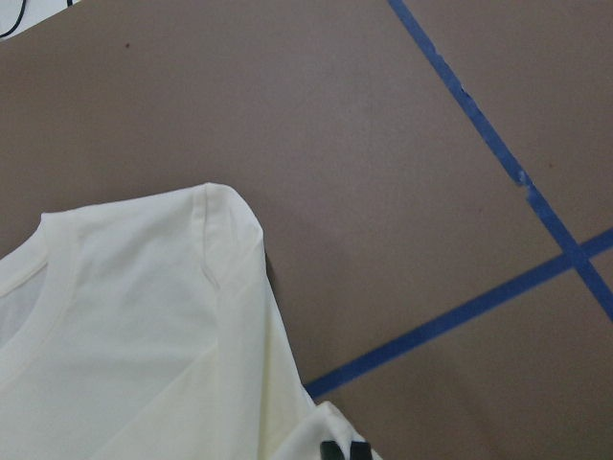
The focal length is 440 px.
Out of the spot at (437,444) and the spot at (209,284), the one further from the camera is the spot at (209,284).
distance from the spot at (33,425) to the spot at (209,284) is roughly 15.0 cm
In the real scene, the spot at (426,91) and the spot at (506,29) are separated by 7.8 cm, point to point.
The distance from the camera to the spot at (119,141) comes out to 36.0 cm.
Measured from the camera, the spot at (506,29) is 33.2 cm away.
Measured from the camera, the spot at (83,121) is 37.2 cm away.
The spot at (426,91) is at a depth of 32.7 cm.
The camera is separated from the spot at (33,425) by 29.6 cm.
